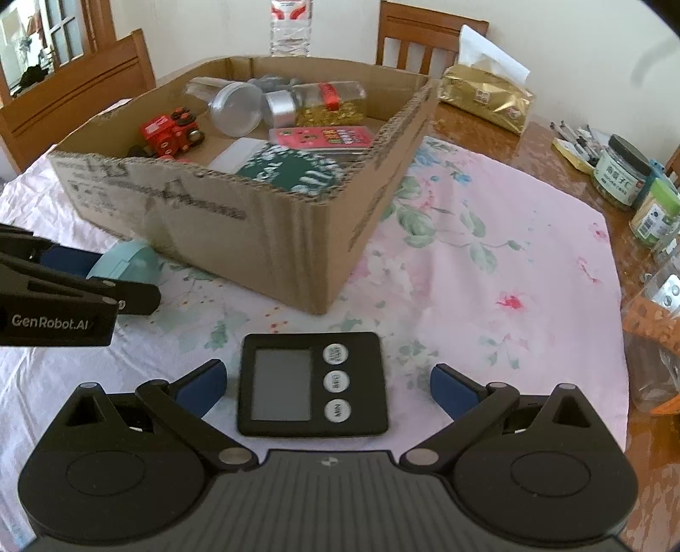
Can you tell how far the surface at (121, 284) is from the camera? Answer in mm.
127 mm.

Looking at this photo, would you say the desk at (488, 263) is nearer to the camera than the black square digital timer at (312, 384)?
No.

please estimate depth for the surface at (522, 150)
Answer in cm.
31.2 cm.

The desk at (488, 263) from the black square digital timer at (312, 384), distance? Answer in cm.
14.1 cm.

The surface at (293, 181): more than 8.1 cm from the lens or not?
Yes.

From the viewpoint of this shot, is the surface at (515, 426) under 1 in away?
No.

